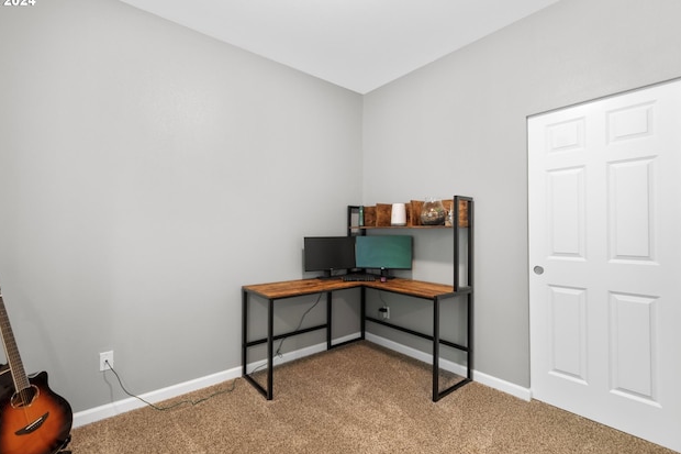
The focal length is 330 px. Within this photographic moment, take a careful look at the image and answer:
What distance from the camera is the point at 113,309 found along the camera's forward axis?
6.98ft

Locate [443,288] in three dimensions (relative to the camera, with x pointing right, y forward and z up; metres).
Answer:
(0.82, 2.64, -0.49)

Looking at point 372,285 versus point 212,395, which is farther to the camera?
point 372,285

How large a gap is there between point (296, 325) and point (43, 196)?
6.76 feet

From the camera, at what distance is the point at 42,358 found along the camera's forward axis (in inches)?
74.9

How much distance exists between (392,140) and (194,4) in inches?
76.8

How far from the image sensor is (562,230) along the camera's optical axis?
7.23ft

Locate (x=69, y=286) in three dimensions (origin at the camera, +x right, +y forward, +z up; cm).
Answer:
(-164, 199, -36)

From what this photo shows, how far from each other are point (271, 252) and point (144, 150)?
1.24 meters

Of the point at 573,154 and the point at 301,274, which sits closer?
the point at 573,154

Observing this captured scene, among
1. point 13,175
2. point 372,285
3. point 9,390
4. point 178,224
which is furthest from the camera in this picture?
point 372,285

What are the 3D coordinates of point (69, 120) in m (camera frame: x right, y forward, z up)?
(-1.65, 1.99, 0.65)

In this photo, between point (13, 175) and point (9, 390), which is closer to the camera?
point (9, 390)

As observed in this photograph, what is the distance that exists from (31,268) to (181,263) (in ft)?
2.64

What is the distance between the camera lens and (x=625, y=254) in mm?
1955

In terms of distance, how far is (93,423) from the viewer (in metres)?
2.02

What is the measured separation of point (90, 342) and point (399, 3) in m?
2.97

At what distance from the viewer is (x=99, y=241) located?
208 cm

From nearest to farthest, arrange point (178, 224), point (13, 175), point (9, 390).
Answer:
point (9, 390) → point (13, 175) → point (178, 224)

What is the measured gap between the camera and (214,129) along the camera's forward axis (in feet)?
8.39

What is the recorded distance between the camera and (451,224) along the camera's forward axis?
258 cm

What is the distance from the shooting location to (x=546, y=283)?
228 centimetres

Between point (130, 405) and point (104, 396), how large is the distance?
0.55 ft
